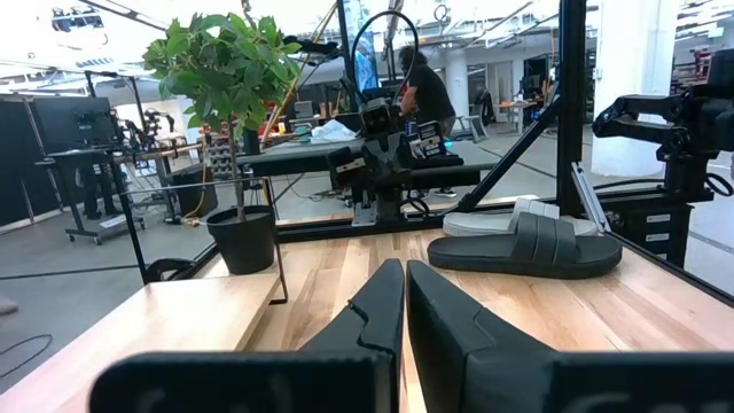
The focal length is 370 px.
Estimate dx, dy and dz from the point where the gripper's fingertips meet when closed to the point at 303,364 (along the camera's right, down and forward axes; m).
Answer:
(-0.016, -0.004, -0.074)

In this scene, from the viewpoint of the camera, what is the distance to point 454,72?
12.379 feet

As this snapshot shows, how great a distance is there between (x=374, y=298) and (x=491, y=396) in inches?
1.32

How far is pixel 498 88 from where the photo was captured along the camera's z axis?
151.35 inches

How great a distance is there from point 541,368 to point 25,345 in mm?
2554

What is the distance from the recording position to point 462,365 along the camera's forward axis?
0.06 m

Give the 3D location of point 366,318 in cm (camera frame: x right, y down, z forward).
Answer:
(-0.1, 2.0, 6.9)

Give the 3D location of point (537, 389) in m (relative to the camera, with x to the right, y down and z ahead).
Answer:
(0.017, 0.018, 0.038)

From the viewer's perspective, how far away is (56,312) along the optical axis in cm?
206.6

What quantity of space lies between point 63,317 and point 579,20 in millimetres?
2617

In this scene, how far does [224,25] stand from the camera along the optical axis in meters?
0.59

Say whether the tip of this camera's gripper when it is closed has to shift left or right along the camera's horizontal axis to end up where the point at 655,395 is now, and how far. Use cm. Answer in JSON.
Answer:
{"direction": "right", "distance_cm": 1.8}

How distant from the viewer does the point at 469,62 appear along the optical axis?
3.74 m

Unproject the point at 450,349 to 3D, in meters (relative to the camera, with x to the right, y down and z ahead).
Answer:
(0.014, 0.024, 0.064)

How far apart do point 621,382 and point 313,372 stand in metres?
0.03

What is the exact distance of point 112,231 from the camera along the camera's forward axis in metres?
3.17

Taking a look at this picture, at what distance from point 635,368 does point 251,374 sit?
0.04 metres

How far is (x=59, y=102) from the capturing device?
3500 millimetres

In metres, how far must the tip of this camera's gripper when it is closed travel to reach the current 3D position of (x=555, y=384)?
0.07

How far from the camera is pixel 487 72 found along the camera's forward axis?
3.78 metres

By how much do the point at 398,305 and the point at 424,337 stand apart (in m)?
0.01
